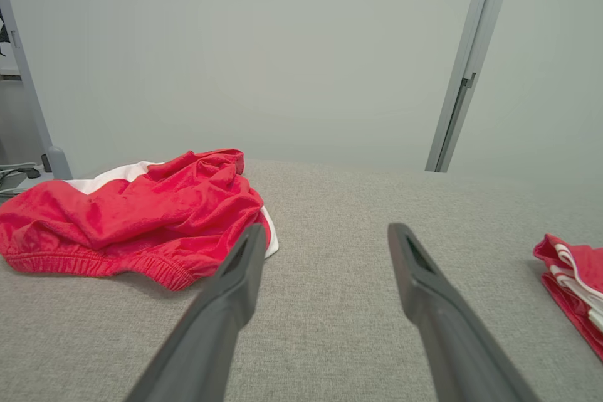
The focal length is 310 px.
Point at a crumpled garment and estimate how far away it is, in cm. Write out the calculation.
Position in the image: (134, 215)
Edges: (4, 259), (263, 204)
Apparent span = sqrt((263 - 4)^2 + (259 - 204)^2) = 265 px
Real span: about 21.1 cm
Depth = focal length * real span / apparent span = 310 * 21.1 / 265 = 24.7 cm
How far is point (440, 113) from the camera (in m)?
0.768
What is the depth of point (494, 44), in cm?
69.7
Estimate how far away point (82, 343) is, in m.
0.198
